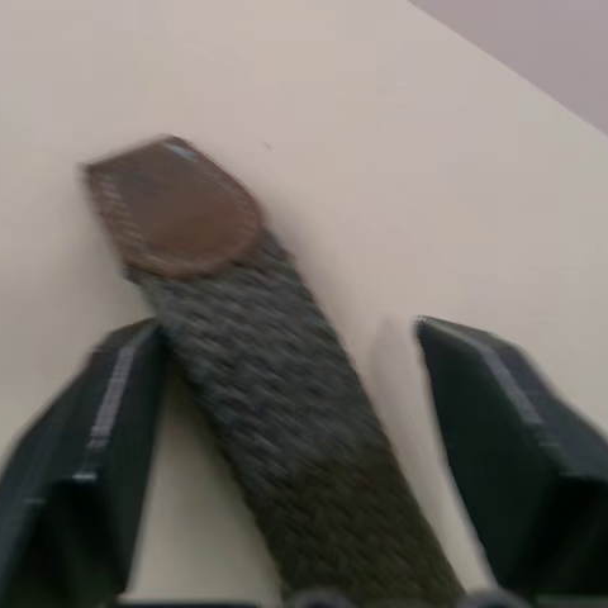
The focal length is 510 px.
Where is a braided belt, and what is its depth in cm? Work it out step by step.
Pixel: (279, 419)
Endpoints: (207, 415), (342, 348)
Size in pixels = √((342 − 207)² + (415 − 348)²) = 151 px
Actual size ≈ 2.8 cm
Depth = focal length × actual size / size in pixels = 510 × 2.8 / 151 = 9.5 cm
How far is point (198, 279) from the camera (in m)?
0.097
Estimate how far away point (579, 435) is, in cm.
6.5
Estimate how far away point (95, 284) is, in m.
0.099
